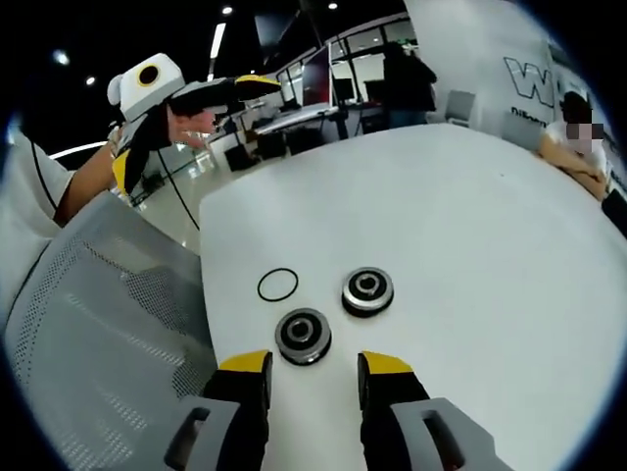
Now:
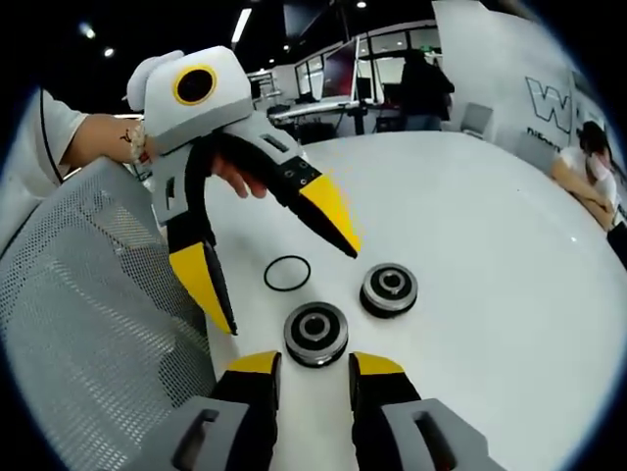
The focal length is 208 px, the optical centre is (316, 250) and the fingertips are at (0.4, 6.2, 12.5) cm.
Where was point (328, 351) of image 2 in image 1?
[314, 350]
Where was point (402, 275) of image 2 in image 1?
[377, 277]
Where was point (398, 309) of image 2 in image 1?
[375, 309]
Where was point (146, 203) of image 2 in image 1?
[145, 232]
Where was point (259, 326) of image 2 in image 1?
[255, 333]
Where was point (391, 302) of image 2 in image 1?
[367, 303]
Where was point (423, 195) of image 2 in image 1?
[404, 195]
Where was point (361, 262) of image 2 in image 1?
[342, 268]
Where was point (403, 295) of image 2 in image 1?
[378, 296]
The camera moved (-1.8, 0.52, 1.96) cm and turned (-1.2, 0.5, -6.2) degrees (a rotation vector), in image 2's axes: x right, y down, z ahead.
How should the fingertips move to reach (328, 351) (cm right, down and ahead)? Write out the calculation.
Same point in image 1: (314, 350)
Lens distortion: too large to triangulate
Estimated depth ≈ 11.3 cm
Right of the camera ≈ 0.8 cm
Down from the camera ≈ 6.0 cm
From the fingertips = (right, down, depth) − fingertips = (0.8, 6.0, 11.3) − (0.4, 6.2, 12.5) = (0.4, -0.2, -1.2) cm
If I closed now, would that point be between the fingertips? yes
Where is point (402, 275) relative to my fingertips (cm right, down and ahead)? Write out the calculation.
Same point in image 1: (377, 277)
Lens distortion: too large to triangulate
Estimated depth ≈ 14.7 cm
Right of the camera ≈ 6.5 cm
Down from the camera ≈ 1.9 cm
From the fingertips = (right, down, depth) − fingertips = (6.5, 1.9, 14.7) − (0.4, 6.2, 12.5) = (6.1, -4.3, 2.2) cm
If I closed now, would that point be between the fingertips? no
